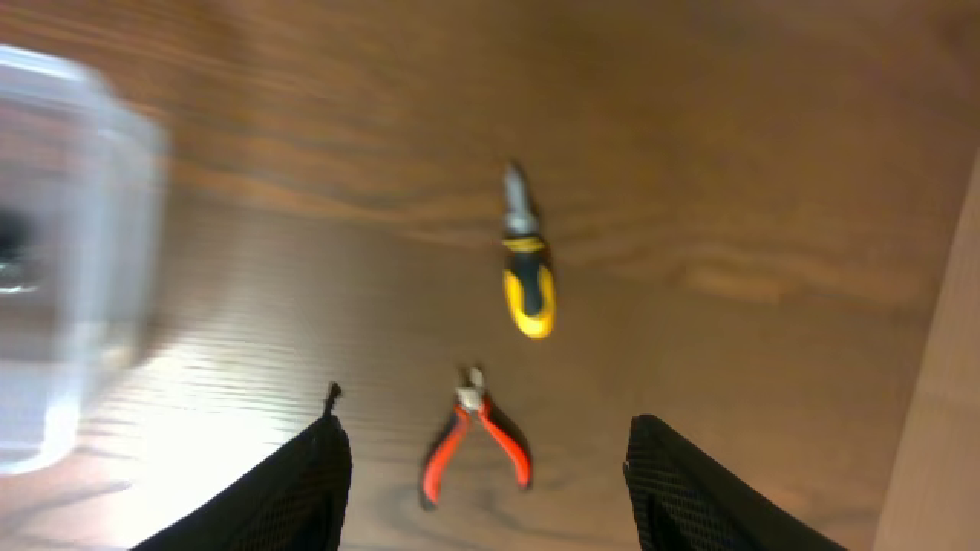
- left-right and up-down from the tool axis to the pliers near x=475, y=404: Left by 0.9 centimeters / down by 17.0 centimeters.
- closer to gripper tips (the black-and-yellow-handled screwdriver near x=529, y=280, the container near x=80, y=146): The black-and-yellow-handled screwdriver.
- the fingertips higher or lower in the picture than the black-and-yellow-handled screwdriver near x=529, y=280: Lower.
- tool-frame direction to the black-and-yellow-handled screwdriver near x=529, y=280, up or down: Down.
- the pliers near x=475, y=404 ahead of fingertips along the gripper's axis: 22.2 centimeters.
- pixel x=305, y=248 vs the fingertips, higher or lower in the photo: Higher.
